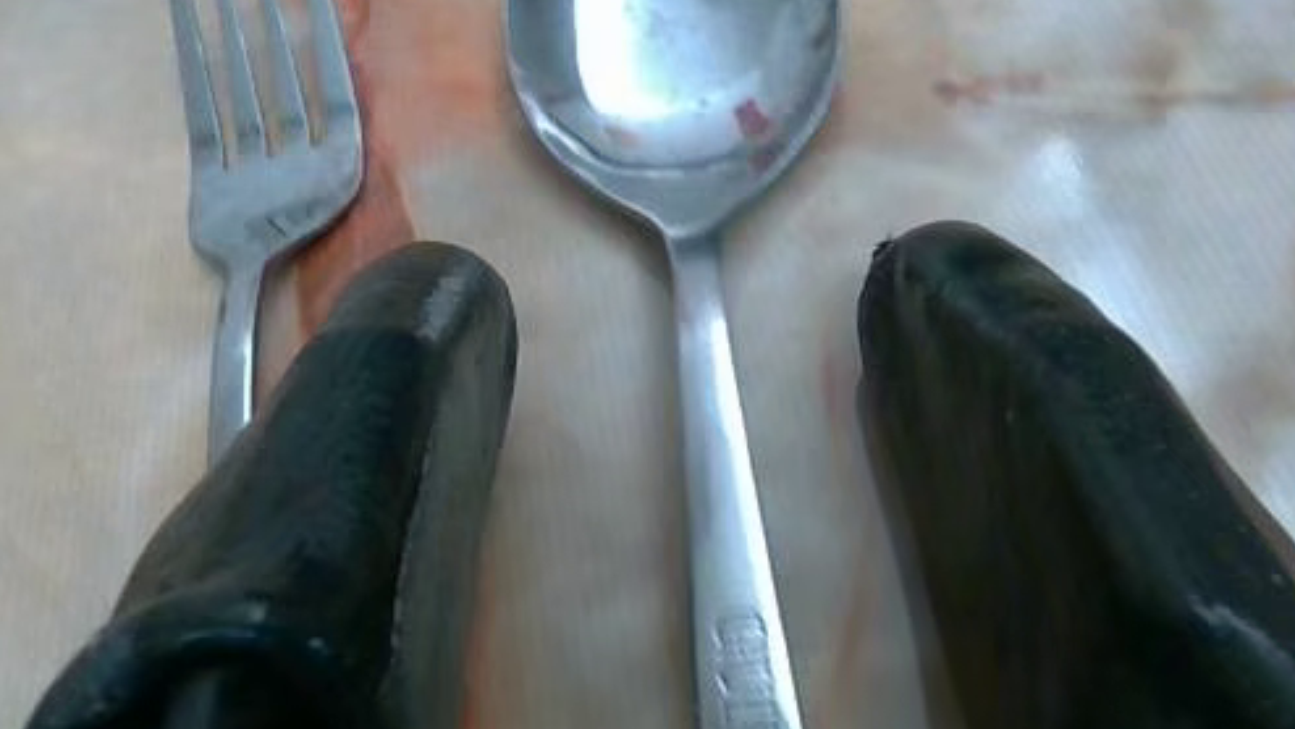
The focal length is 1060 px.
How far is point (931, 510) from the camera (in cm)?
9.1
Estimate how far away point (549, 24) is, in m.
0.125
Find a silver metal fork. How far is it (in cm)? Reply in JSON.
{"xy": [245, 171], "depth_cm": 13.2}
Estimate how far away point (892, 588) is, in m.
0.091
